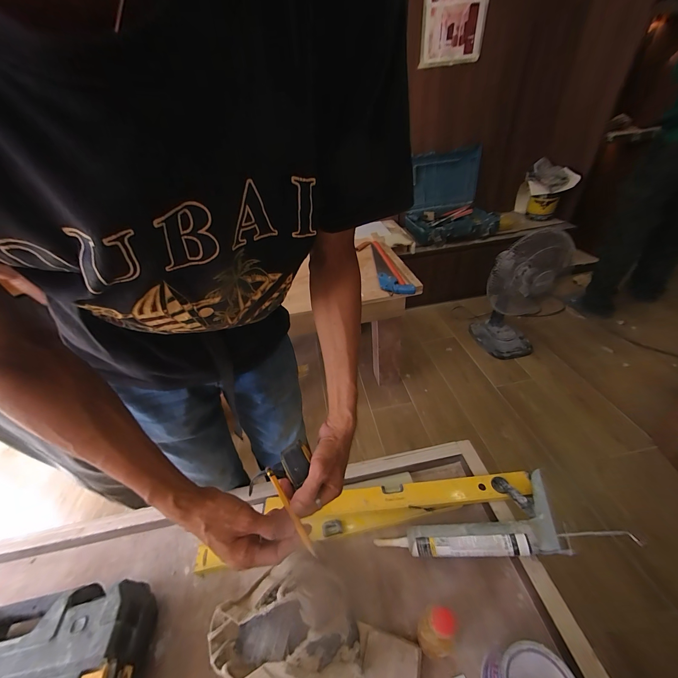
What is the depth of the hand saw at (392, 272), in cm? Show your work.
Edges: (371, 243), (414, 294)
Real span across the view ≈ 27.2 cm
Apparent span = √((414 - 371)² + (294 - 243)²) = 67 px
Focal length ≈ 280 px
Distance = focal length × real span / apparent span = 280 × 27.2 / 67 = 113.7 cm
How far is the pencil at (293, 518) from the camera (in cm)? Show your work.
Edges: (268, 469), (314, 556)
Real span across the view ≈ 12.5 cm
Apparent span = √((314 - 268)² + (556 - 469)²) = 98 px
Distance = focal length × real span / apparent span = 280 × 12.5 / 98 = 35.7 cm
